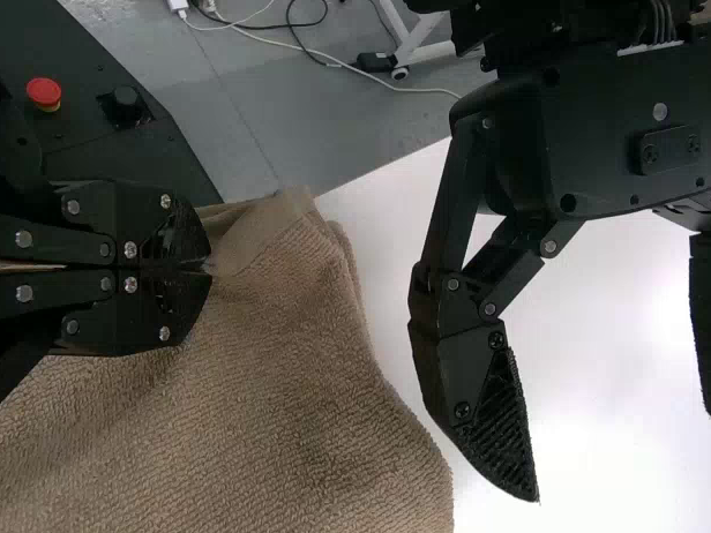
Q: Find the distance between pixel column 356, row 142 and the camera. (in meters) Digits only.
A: 1.312
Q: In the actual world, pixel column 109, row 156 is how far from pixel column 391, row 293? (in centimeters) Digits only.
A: 59.3
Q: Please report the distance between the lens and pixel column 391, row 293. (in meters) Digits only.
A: 0.288
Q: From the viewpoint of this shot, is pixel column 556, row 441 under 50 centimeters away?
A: yes
